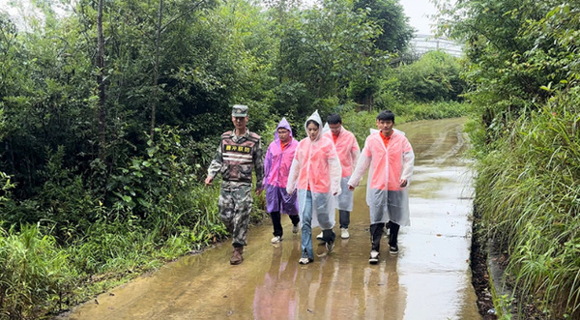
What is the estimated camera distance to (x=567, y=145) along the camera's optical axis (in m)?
4.29

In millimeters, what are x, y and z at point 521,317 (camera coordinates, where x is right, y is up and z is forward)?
(1719, -1170, 3482)

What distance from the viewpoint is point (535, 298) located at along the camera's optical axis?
354cm

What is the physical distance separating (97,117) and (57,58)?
2.88ft

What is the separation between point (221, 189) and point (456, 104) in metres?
33.5

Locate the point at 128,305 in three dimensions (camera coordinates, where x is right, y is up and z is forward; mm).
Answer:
(-1430, -1280, 4141)

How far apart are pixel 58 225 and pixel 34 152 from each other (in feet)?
3.46

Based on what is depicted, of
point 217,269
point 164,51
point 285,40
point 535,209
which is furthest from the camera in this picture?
point 285,40

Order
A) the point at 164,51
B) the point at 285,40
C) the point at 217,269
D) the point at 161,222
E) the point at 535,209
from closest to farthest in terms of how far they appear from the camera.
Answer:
the point at 535,209, the point at 217,269, the point at 161,222, the point at 164,51, the point at 285,40

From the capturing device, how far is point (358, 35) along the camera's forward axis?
11.8 meters

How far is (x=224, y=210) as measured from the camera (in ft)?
17.9

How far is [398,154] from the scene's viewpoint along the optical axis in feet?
17.4

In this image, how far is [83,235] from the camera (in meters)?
5.57

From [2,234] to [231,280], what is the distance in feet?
7.47

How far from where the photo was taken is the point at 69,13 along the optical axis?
7.13 metres

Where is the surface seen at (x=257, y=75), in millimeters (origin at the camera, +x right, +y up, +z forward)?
(-736, 1911, 10656)

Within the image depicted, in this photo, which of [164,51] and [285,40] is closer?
[164,51]

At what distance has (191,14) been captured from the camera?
294 inches

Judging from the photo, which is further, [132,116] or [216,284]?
[132,116]

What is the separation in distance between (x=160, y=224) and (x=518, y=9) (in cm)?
677

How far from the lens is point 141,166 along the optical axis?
6316mm

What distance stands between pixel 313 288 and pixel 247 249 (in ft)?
5.10

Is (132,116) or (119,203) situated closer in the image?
(119,203)
